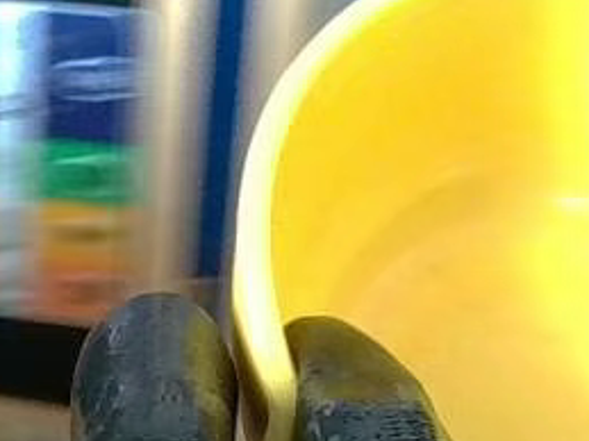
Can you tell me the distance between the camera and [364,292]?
5.37 inches

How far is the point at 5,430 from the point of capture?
12.06 inches

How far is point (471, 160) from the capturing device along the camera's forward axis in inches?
5.84

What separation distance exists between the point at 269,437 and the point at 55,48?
8.73 inches

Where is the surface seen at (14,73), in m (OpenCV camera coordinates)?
(-0.086, -0.045, 0.278)

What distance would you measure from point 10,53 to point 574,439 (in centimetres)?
20.7

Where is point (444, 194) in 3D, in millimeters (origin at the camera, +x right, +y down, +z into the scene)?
(23, -4, 147)

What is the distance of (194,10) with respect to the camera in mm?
274

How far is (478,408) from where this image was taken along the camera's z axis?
13.4cm

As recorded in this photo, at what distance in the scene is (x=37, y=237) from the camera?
29.0cm

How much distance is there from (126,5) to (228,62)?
0.034 meters

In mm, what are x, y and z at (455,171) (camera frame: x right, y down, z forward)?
(25, -7, 148)

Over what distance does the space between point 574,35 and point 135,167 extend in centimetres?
16.8

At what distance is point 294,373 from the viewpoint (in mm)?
82

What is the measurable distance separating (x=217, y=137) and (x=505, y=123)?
0.147m

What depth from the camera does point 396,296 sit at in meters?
0.139

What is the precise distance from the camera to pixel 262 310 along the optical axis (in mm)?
87
